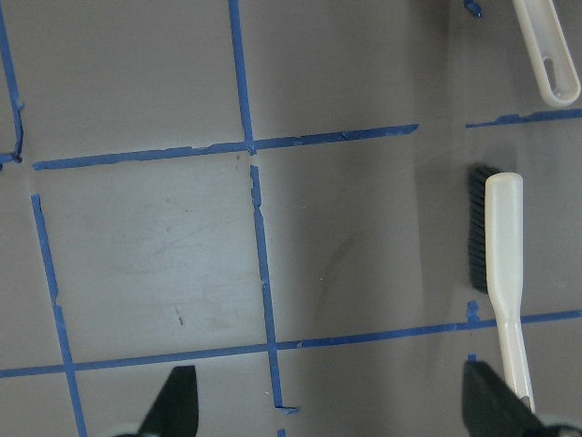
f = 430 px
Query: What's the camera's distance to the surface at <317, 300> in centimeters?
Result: 50.9 cm
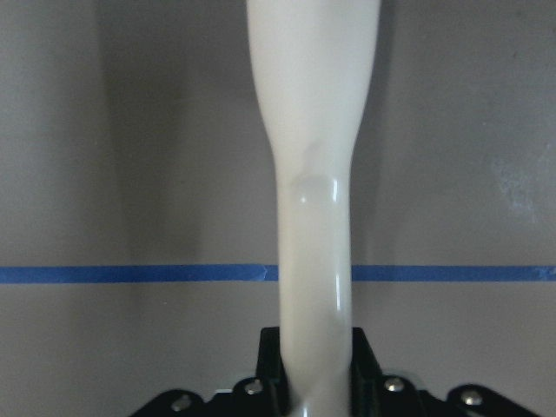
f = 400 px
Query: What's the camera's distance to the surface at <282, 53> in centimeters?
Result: 11.0 cm
